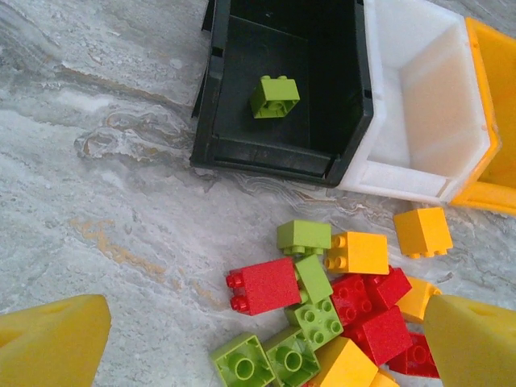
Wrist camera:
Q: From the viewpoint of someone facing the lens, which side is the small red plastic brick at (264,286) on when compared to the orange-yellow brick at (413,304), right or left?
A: right
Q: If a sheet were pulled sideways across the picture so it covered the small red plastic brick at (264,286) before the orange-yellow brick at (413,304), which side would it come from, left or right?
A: left
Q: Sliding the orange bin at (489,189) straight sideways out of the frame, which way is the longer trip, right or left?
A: left
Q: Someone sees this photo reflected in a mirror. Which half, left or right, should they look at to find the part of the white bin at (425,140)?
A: left
